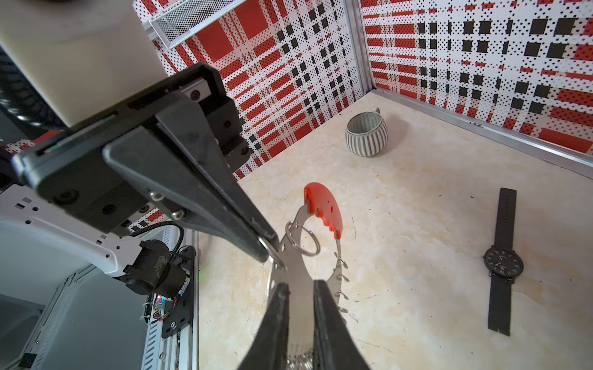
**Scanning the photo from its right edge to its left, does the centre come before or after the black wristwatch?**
after

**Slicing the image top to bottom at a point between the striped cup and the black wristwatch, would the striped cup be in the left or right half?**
left

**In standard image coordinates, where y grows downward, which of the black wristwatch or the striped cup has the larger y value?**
the black wristwatch

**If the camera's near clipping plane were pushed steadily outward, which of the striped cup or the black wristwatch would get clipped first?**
the black wristwatch

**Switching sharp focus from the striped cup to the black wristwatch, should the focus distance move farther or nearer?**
nearer

